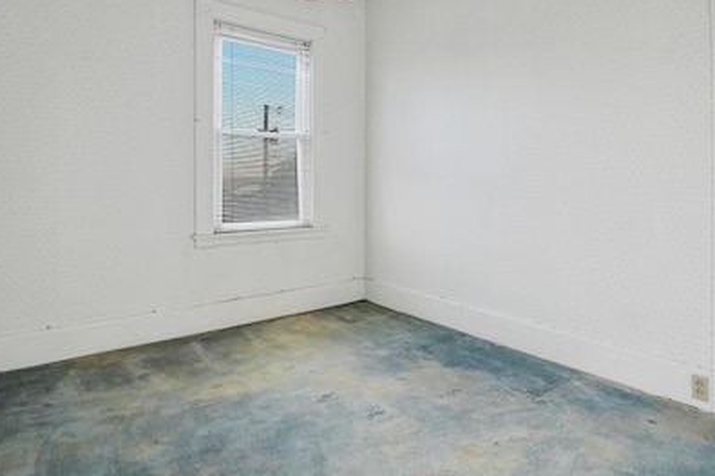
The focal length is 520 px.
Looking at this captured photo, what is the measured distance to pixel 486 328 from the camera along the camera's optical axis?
385cm

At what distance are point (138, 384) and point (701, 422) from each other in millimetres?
3058

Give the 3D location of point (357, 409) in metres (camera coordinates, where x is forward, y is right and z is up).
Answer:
(2.84, 0.02, -0.89)

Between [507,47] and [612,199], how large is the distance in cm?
134

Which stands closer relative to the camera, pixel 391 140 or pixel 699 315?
pixel 699 315

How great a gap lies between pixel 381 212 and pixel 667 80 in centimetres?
274

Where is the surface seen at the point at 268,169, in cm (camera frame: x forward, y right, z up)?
(452, -75, 61)

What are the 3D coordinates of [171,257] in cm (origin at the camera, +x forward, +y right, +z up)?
(405, -136, -12)

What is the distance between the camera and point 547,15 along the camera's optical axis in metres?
3.19

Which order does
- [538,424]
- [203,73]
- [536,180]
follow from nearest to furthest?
[538,424] → [536,180] → [203,73]

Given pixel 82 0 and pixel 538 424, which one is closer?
pixel 538 424

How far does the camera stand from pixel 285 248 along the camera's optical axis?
4584 millimetres

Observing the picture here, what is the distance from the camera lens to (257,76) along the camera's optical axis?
4.33m

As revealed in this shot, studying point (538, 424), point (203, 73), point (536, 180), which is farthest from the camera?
point (203, 73)

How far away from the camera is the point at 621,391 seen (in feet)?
9.49

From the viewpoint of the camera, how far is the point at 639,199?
9.20 feet

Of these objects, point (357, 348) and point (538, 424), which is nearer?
point (538, 424)

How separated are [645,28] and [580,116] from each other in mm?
624

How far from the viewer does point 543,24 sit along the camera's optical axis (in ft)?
10.6

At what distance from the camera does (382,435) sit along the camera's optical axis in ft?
8.41

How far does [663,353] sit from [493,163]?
165 cm

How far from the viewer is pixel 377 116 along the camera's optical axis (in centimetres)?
476

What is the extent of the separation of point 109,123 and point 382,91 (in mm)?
2235
